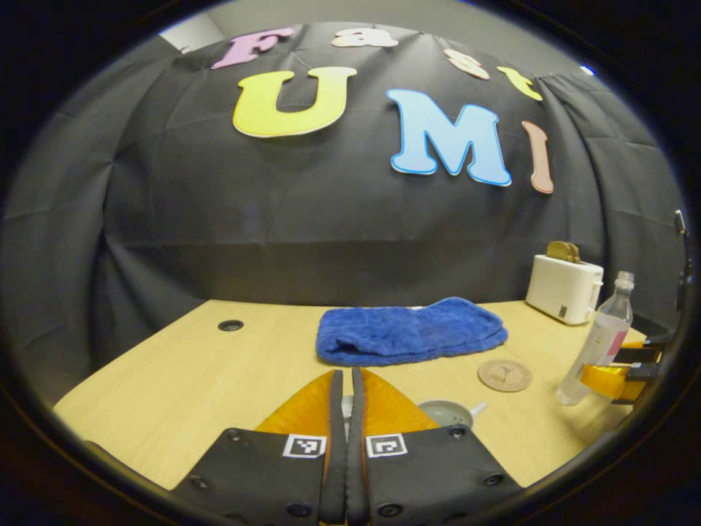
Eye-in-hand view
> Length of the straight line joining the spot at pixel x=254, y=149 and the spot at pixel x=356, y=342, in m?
0.558 m.
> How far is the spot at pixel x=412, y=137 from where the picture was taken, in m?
0.541 m.
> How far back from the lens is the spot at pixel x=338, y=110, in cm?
48.9 cm.
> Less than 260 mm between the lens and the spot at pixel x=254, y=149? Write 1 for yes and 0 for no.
0
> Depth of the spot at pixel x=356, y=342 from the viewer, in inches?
14.1 in.
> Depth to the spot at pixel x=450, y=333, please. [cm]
38.9 cm.
